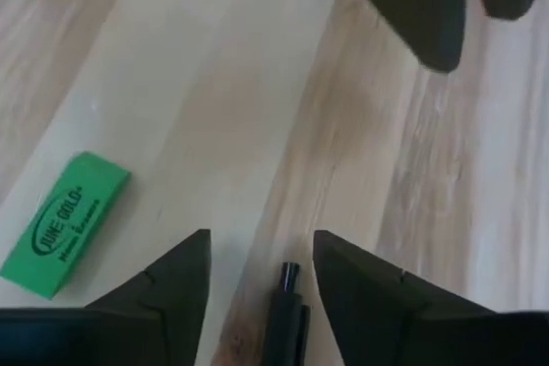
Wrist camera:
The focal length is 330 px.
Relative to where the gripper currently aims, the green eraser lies 6.8 centimetres to the left and 0.2 centimetres up.
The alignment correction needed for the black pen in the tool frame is 0.8 centimetres to the right and 2.4 centimetres down.
